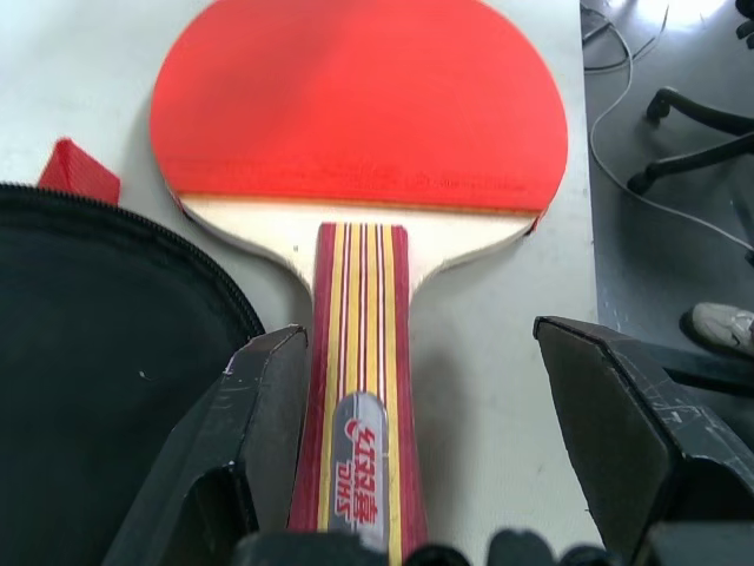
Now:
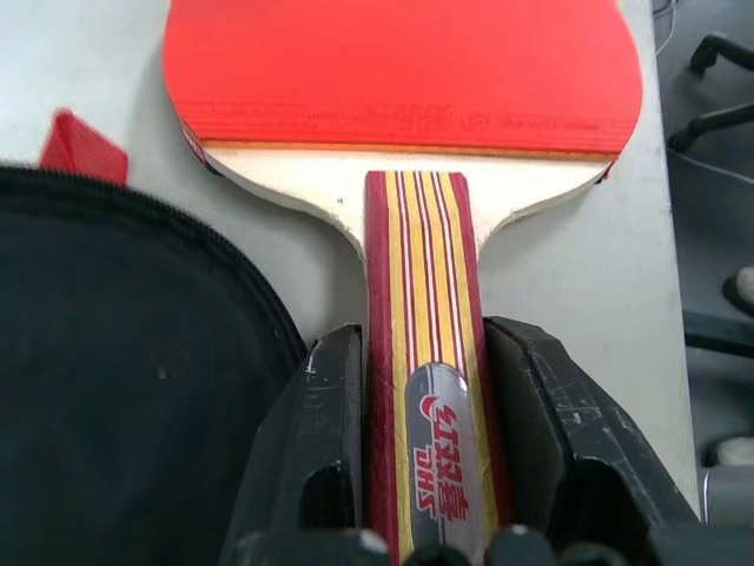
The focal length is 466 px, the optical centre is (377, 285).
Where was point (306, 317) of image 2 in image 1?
hidden
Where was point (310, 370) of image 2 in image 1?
on the gripper
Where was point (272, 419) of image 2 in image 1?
on the gripper
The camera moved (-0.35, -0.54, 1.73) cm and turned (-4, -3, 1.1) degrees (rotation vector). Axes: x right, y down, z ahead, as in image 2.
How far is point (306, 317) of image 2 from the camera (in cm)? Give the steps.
In image 1: hidden, so can't triangulate
Depth by eye ≈ 12.7 cm
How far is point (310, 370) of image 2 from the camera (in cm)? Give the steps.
In image 1: it moves with the camera, so can't triangulate
Depth by eye ≈ 7.7 cm
